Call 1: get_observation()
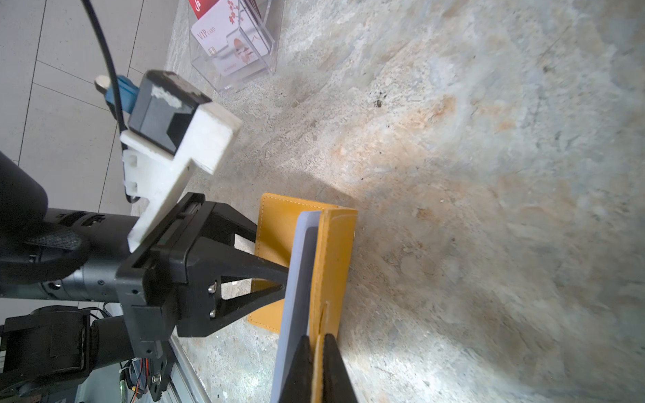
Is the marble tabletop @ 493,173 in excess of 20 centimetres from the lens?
nope
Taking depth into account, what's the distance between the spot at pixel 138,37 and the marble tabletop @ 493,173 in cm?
68.6
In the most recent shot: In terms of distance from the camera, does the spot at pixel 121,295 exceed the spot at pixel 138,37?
nope
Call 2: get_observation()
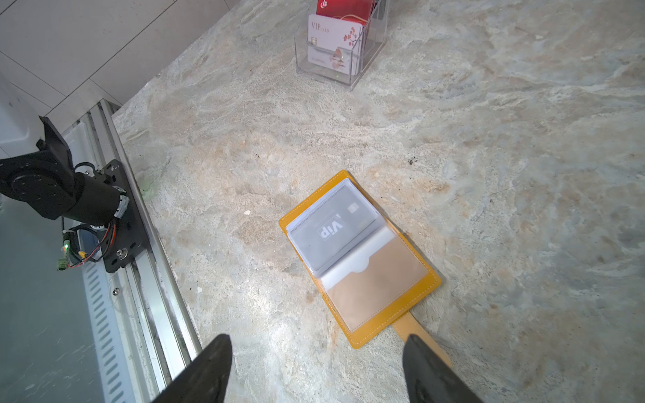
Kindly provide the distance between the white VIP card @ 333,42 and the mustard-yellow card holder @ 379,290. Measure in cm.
31.6
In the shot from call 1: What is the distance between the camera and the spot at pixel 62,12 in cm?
41.8
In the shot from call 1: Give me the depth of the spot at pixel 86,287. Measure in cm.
12.9
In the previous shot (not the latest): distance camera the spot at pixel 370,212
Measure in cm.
16.7
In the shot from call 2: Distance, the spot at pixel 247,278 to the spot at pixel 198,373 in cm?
22.2
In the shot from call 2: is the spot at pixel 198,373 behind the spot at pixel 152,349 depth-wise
nope
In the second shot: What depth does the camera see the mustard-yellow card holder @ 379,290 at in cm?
22.9
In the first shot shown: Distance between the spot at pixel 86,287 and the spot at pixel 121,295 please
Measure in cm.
4.5
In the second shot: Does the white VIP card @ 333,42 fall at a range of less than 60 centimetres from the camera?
yep
